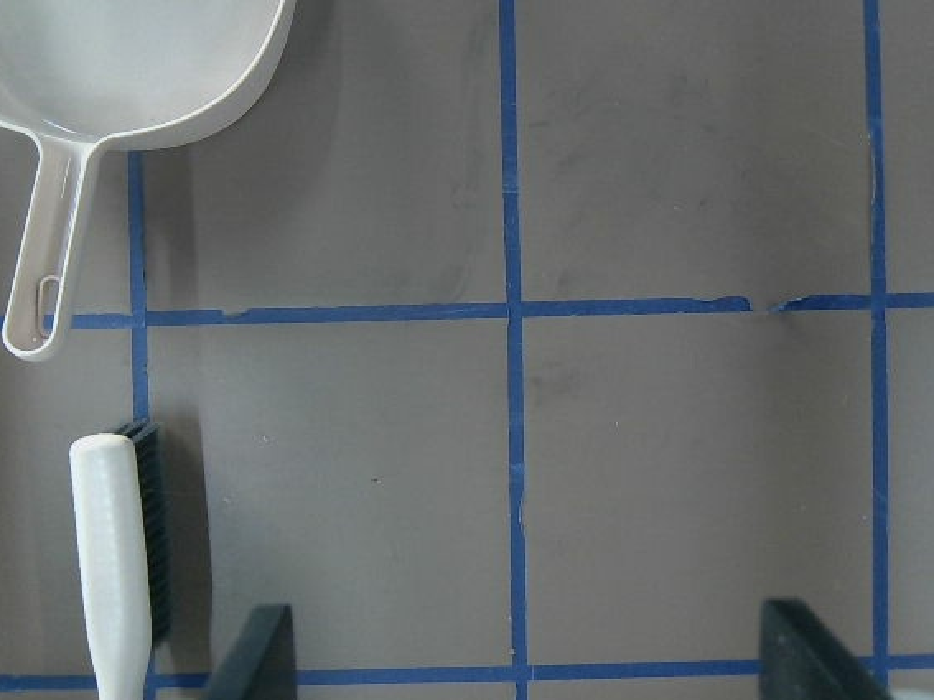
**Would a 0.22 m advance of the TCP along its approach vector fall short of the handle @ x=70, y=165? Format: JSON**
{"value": true}

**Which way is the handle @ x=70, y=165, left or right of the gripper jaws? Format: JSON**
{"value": "left"}

